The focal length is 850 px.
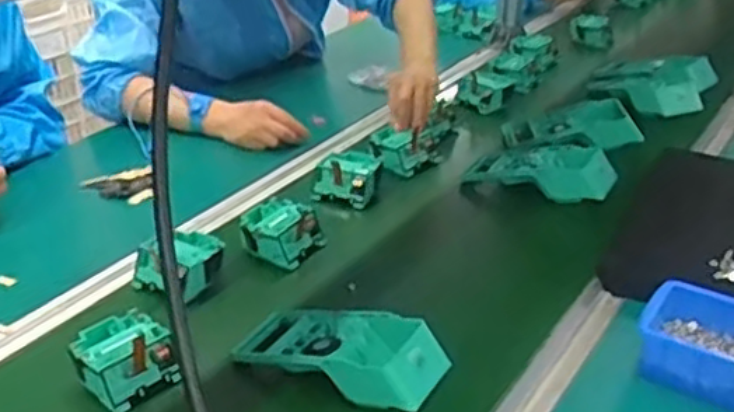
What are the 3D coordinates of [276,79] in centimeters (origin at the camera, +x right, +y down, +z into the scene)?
(-16.7, -23.4, 157.3)

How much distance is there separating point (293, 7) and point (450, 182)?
0.454 metres

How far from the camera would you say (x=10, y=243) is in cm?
95.0

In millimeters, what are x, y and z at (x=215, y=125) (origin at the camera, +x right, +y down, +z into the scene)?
(-215, -114, 1204)

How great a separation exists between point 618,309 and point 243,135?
57.0 centimetres

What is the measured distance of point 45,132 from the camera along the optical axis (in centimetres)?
117.9

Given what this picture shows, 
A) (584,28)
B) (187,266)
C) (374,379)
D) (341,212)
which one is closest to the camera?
(374,379)

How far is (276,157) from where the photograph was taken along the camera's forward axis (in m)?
1.179

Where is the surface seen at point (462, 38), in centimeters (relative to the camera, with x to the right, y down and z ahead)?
(18.5, -32.3, 164.4)

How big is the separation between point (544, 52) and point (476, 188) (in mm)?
481

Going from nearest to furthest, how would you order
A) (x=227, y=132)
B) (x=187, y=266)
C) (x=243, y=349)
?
(x=243, y=349) → (x=187, y=266) → (x=227, y=132)

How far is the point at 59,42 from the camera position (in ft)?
5.819

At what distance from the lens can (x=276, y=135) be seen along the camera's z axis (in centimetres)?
115.8

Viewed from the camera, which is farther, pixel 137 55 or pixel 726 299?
pixel 137 55

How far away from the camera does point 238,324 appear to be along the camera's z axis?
2.643 ft

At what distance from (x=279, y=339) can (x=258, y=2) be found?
0.729m

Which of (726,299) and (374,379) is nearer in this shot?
(374,379)

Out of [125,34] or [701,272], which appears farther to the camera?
[125,34]

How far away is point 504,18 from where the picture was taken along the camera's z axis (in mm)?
1564

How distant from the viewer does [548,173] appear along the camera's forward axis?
1074mm

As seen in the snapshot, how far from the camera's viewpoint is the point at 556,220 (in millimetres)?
1051

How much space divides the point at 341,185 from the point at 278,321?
0.278 metres

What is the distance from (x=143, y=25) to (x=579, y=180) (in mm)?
659
